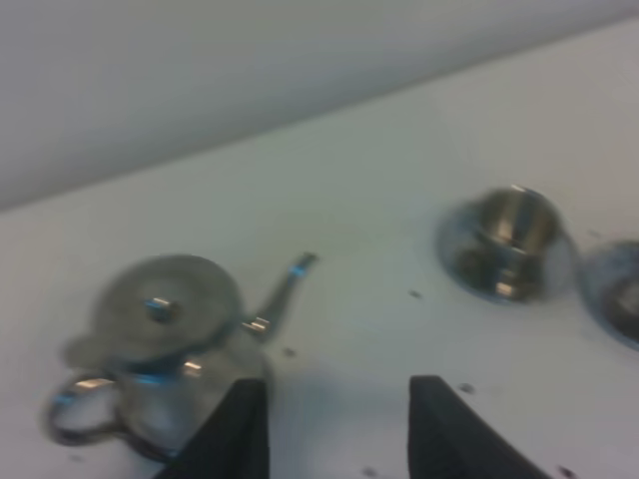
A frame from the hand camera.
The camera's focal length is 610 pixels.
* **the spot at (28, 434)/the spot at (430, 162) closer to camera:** the spot at (28, 434)
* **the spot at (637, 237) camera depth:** 45.2cm
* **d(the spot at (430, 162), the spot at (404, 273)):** 11.7cm
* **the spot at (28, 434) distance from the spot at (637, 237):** 43.4cm
